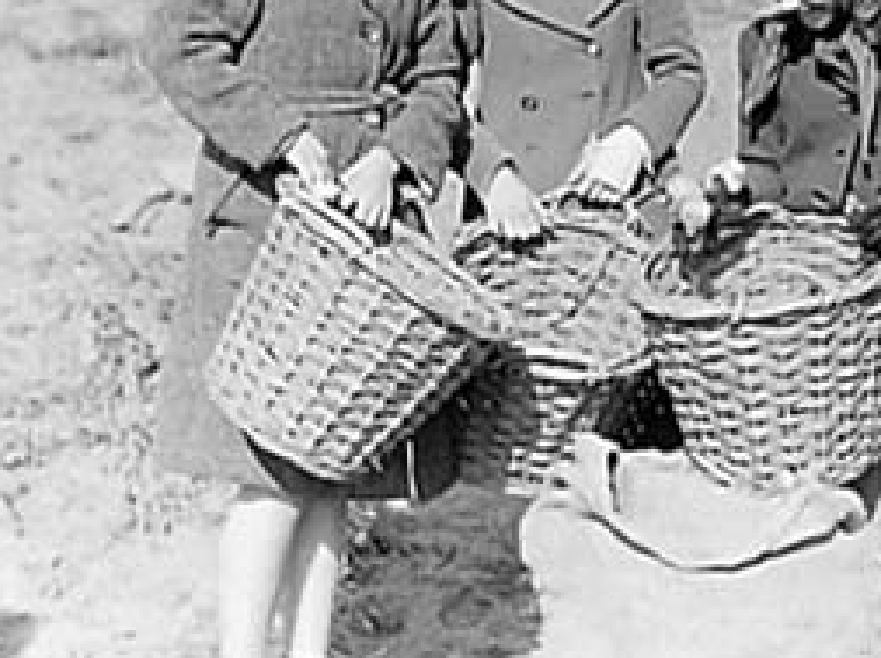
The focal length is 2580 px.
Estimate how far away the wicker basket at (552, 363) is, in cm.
318.0
